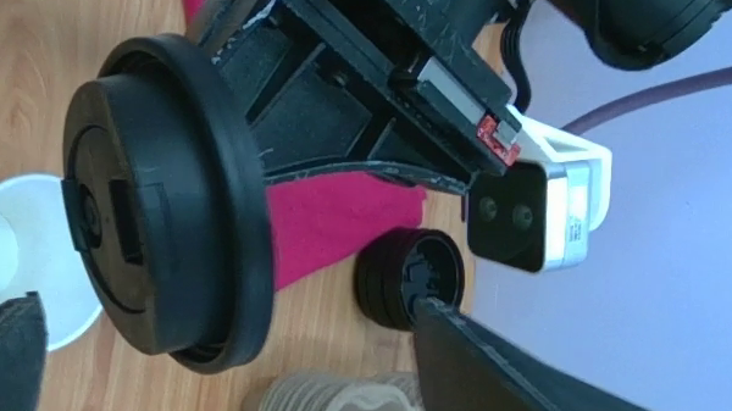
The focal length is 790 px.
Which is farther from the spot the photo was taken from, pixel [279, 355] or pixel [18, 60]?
pixel [279, 355]
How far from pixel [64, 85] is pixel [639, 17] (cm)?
approximately 33.7 cm
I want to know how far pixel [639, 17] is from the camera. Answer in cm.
approximately 29.4 cm
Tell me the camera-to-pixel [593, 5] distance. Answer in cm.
approximately 29.1 cm
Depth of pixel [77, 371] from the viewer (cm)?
approximately 48.2 cm
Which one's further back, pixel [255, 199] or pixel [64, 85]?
pixel [64, 85]
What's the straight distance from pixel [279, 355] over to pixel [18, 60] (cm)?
approximately 30.8 cm
